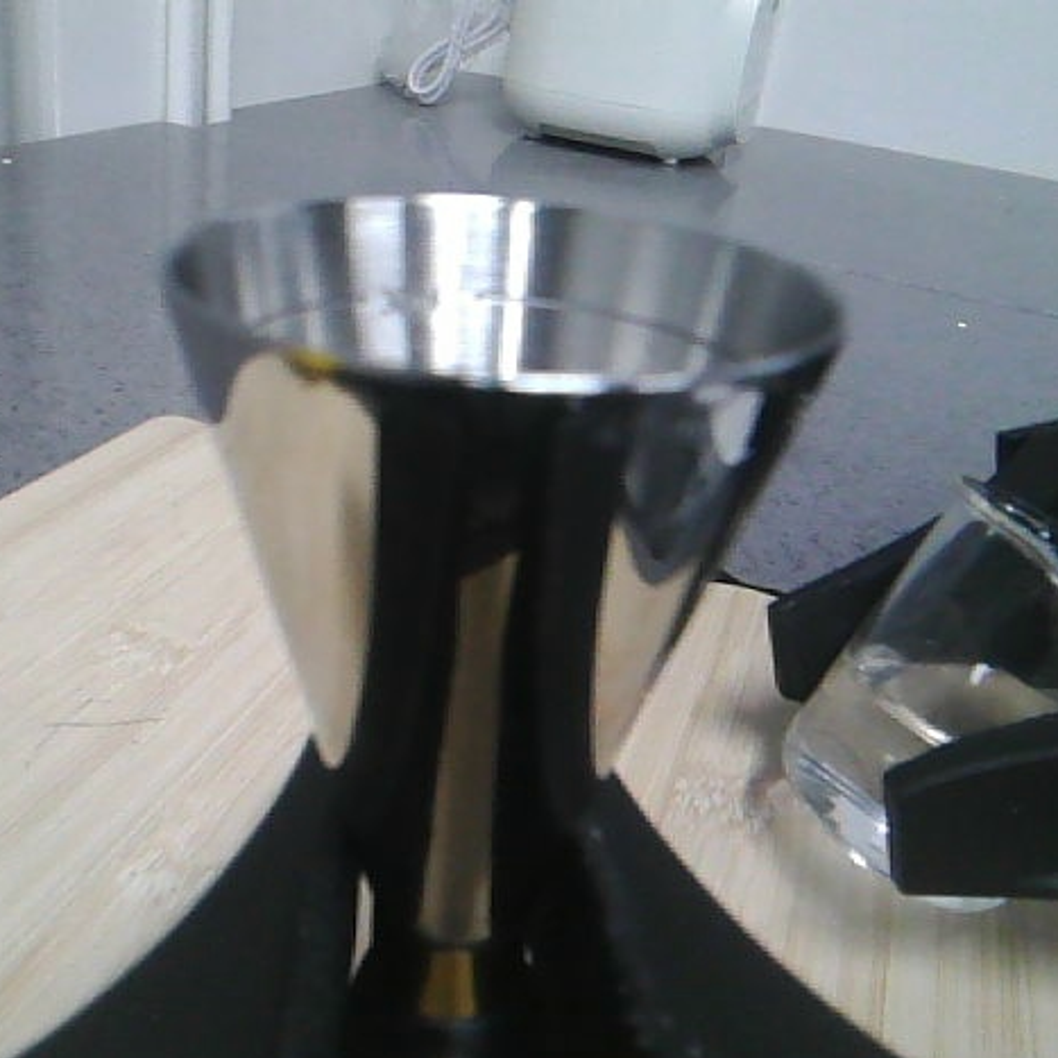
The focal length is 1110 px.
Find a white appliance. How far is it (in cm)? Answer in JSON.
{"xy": [653, 78], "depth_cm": 88.1}
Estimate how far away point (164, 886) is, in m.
0.18
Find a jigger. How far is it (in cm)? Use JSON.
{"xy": [504, 417], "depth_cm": 5.9}
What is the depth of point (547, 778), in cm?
7.7
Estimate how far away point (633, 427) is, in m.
0.06
